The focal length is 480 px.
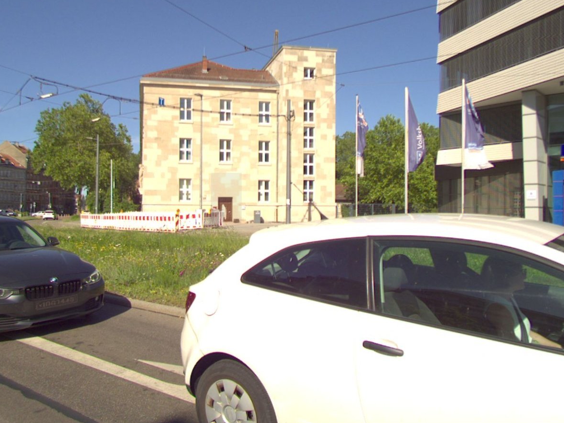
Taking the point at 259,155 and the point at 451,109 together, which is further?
the point at 259,155

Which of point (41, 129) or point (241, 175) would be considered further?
point (41, 129)

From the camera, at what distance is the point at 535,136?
30131 mm

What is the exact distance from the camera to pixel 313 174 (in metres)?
43.4

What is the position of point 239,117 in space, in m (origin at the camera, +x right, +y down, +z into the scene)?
(-3.96, -8.27, 42.87)

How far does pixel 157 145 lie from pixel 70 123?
27151 mm

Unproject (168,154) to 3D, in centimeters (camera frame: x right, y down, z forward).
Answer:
(-1000, -487, 4092)

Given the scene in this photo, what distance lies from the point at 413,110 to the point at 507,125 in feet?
41.0

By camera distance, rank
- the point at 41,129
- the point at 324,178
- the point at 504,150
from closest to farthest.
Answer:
the point at 504,150, the point at 324,178, the point at 41,129

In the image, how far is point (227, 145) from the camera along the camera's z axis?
4433 cm

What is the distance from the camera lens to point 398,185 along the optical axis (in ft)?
224

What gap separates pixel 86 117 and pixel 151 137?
26.5 m

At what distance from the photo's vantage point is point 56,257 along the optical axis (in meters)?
5.85

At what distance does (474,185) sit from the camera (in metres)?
37.3

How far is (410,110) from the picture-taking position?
78.7 ft

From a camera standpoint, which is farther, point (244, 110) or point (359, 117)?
point (244, 110)

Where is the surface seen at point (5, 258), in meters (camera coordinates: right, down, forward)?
(-3.36, 0.56, 5.43)

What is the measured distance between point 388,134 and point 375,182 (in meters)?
6.84

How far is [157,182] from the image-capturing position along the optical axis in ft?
133

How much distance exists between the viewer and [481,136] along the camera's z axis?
22.8 m

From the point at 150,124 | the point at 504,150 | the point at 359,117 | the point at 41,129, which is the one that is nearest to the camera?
the point at 359,117

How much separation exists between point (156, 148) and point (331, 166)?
51.3 ft

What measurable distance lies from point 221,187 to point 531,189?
2356cm
